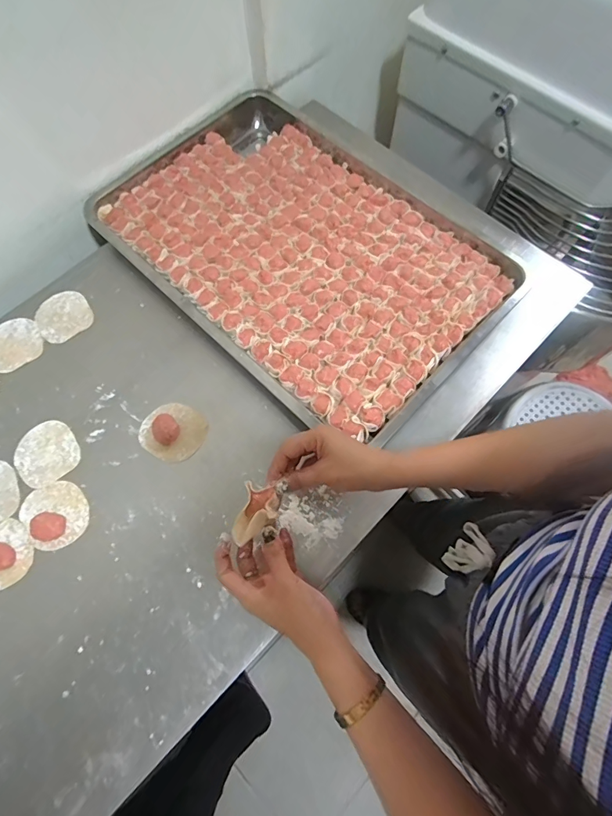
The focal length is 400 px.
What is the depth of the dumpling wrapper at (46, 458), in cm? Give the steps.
Endpoints: (17, 472), (74, 434)
True span: about 9.2 cm
Apparent span = sqrt((74 - 17)^2 + (472 - 434)^2) = 69 px
Depth = focal length * true span / apparent span = 400 * 9.2 / 69 = 53.3 cm
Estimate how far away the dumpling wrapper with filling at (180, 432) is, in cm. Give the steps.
Endpoints: (138, 432), (207, 432)
True span: about 9.3 cm
Apparent span = 207 - 138 = 69 px
Depth = focal length * true span / apparent span = 400 * 9.3 / 69 = 53.9 cm
